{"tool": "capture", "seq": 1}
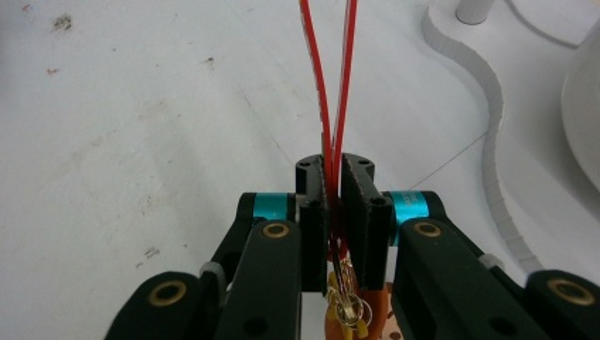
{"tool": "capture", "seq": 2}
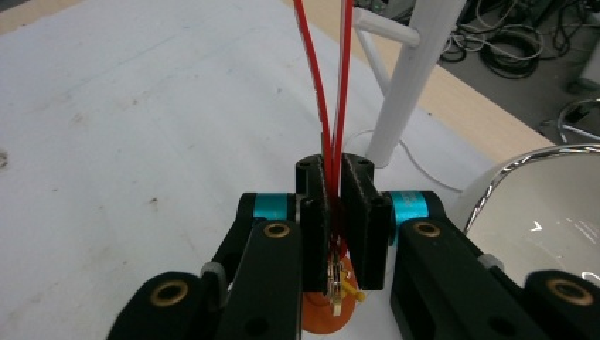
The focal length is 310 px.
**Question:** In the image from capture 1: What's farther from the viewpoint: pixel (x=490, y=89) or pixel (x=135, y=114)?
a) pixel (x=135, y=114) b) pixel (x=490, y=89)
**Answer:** a

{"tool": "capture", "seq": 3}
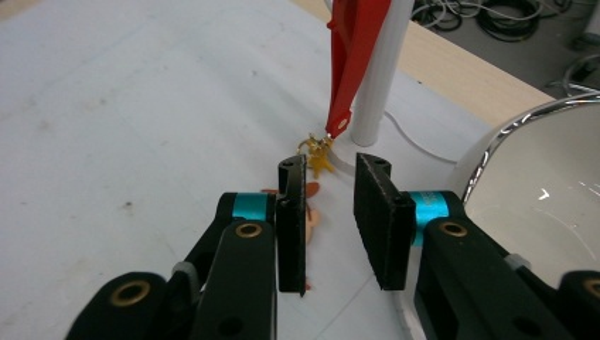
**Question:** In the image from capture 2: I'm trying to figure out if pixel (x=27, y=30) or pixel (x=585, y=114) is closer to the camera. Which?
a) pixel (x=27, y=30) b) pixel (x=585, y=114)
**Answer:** a

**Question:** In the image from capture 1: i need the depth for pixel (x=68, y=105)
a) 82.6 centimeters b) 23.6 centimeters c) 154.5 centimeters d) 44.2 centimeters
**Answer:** b

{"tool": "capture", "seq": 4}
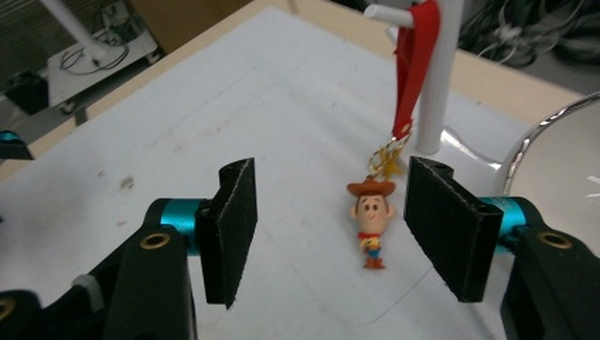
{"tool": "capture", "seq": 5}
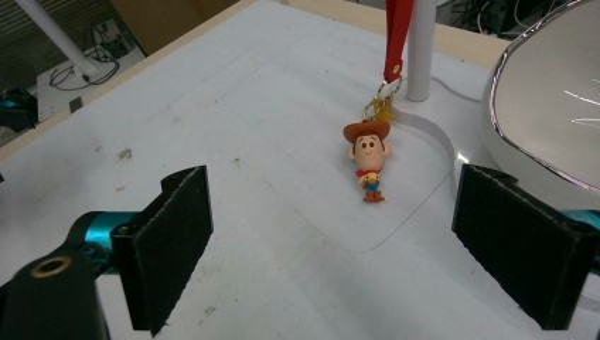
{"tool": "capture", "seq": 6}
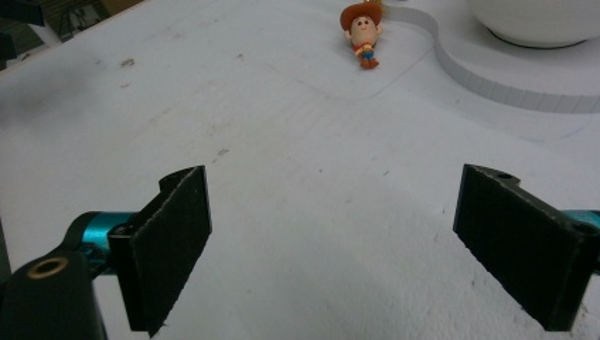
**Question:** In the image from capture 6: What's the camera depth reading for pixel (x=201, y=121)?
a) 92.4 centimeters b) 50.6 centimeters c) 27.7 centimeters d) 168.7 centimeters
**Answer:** c

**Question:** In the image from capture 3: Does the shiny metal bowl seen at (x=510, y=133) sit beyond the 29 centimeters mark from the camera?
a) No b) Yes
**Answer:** a

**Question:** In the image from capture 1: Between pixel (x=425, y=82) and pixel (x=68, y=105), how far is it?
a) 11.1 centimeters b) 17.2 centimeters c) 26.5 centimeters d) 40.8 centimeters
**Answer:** c

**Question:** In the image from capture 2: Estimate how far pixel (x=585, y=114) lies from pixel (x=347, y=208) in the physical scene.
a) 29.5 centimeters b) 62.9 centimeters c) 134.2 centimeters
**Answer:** c

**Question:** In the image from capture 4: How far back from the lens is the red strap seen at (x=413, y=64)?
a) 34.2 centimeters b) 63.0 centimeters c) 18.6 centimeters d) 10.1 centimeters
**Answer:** c

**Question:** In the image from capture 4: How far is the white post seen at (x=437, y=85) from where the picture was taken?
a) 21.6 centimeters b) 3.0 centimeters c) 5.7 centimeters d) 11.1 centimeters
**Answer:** a

